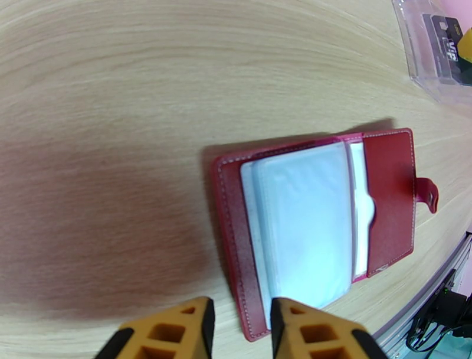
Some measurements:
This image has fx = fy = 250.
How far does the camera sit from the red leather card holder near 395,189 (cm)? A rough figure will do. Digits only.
15

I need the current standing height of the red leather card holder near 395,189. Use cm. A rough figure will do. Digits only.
3

